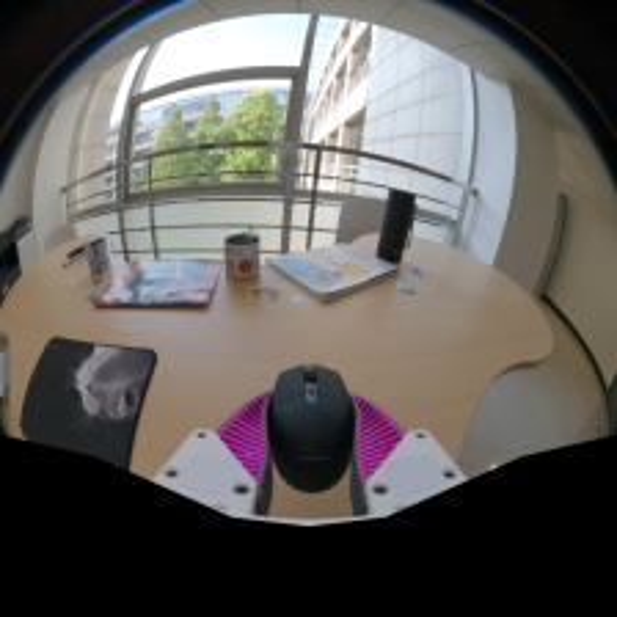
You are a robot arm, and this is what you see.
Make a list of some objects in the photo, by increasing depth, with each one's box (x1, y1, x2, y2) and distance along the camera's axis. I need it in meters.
1. metal tin can: [226, 234, 259, 281]; 0.430 m
2. magazine: [94, 259, 223, 308]; 0.440 m
3. magazine: [267, 245, 397, 300]; 0.519 m
4. black cylindrical speaker: [377, 190, 416, 264]; 0.575 m

